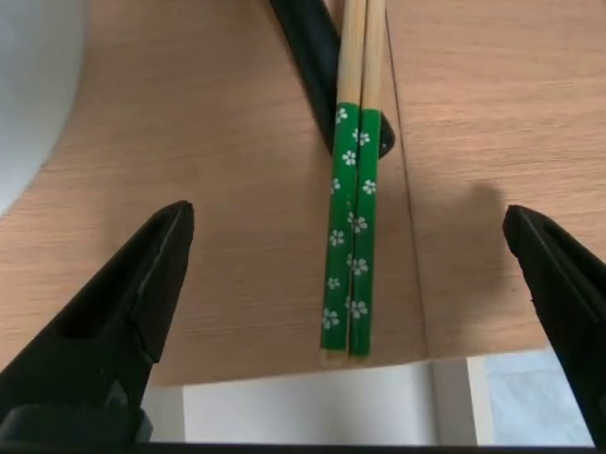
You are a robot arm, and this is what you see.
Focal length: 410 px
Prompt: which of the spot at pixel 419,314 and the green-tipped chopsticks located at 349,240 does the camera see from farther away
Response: the spot at pixel 419,314

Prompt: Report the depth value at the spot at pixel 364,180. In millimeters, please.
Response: 126 mm

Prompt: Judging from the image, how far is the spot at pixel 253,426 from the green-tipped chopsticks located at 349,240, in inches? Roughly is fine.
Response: 17 in

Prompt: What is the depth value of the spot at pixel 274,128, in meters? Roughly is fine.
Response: 0.15 m

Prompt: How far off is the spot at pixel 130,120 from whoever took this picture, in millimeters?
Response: 155 mm

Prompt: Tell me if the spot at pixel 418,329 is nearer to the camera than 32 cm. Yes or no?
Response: yes

